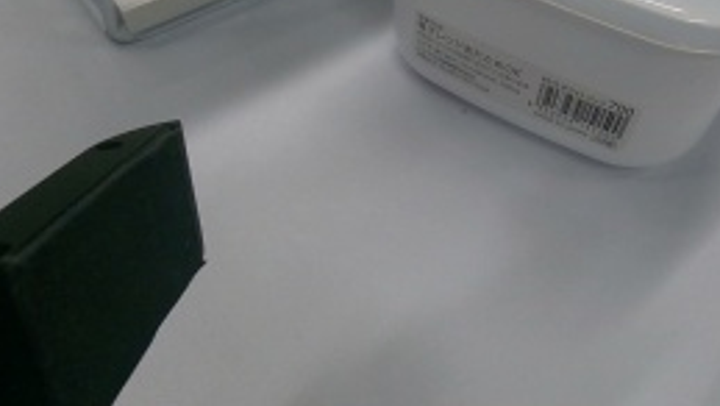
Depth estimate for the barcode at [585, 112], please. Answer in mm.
163 millimetres
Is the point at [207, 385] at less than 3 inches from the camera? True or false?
false
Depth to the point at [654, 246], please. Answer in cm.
16.1 centimetres
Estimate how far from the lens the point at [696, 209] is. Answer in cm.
16.8 centimetres
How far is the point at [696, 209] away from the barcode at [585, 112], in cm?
4.5 centimetres
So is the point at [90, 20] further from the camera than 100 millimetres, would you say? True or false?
true
